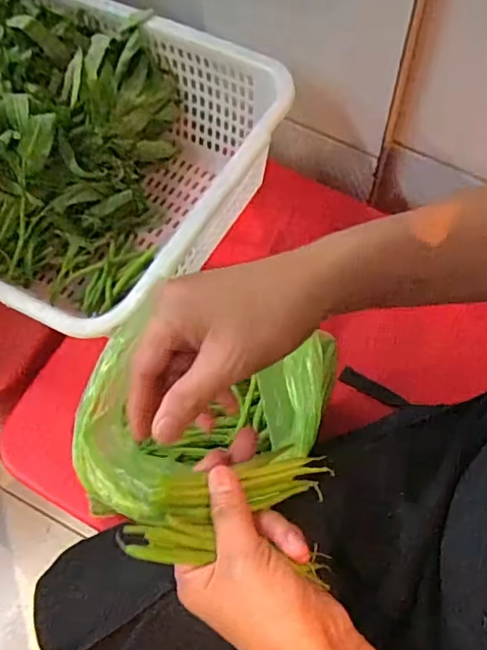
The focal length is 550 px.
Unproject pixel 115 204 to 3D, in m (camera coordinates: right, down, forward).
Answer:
(-0.142, -0.126, 0.666)

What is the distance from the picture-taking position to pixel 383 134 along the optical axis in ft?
2.218

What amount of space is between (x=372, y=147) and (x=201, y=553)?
1.774 feet

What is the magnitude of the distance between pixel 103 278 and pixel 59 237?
0.233ft

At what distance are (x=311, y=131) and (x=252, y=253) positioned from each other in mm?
156

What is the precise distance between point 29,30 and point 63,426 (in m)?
0.421

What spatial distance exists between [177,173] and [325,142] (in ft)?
0.601

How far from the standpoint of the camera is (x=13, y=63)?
2.222 feet

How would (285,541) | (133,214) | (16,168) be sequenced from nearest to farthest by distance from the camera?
(285,541)
(16,168)
(133,214)

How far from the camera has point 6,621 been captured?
1033mm

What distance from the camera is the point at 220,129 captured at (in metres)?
0.706

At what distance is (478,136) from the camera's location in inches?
25.50

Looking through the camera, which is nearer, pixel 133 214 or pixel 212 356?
pixel 212 356

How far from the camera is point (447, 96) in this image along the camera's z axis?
2.042 ft

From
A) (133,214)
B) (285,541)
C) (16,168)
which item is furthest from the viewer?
(133,214)

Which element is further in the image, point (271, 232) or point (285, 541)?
point (271, 232)

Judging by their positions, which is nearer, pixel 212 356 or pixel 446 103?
pixel 212 356

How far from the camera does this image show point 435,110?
639 mm

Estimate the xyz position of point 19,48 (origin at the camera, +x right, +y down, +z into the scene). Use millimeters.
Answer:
(-240, -287, 682)

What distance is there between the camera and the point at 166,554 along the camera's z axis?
0.295 meters

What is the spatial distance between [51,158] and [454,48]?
413mm

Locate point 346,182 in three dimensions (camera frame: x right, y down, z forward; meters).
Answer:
(0.131, -0.169, 0.730)

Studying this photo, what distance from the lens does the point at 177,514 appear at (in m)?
0.313
